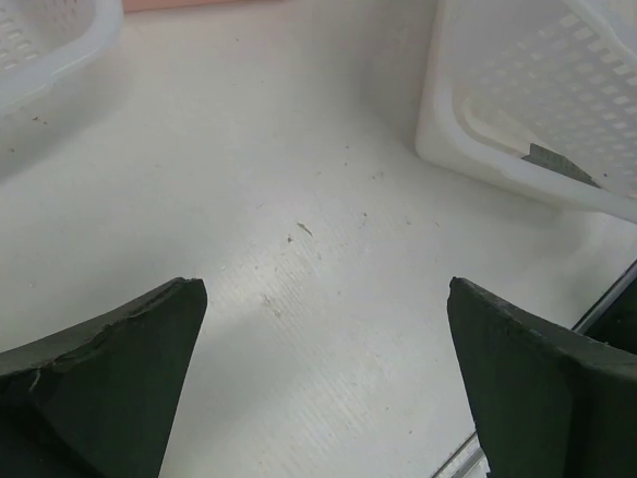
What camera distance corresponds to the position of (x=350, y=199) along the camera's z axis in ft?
1.23

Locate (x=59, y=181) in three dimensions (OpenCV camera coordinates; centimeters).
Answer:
(-18.8, -4.1, 30.8)

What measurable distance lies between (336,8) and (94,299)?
0.33 metres

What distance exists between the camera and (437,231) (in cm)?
39.5

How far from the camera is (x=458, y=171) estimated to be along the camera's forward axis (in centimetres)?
40.6

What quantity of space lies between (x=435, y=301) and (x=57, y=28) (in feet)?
1.20

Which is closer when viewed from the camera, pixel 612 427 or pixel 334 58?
pixel 612 427

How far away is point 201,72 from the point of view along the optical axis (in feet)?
1.15

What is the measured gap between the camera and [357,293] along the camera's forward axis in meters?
0.36

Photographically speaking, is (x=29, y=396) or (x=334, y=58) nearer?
(x=29, y=396)

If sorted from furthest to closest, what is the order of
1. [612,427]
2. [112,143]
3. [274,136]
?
[274,136]
[112,143]
[612,427]

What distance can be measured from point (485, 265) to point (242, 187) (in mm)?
239

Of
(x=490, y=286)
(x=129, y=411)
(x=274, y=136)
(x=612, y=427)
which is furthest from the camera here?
(x=490, y=286)

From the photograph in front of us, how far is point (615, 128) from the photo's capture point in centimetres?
26.2

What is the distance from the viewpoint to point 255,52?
0.37m

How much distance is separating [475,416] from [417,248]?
26.9cm

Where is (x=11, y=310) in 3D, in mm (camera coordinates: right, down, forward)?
(-207, 48, 287)

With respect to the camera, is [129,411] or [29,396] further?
[129,411]

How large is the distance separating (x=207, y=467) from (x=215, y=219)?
182 mm

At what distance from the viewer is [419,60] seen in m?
0.42

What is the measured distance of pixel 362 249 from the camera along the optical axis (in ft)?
1.21

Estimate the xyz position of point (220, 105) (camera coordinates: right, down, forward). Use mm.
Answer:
(-81, -111, 352)

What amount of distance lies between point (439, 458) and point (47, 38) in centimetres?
45.6
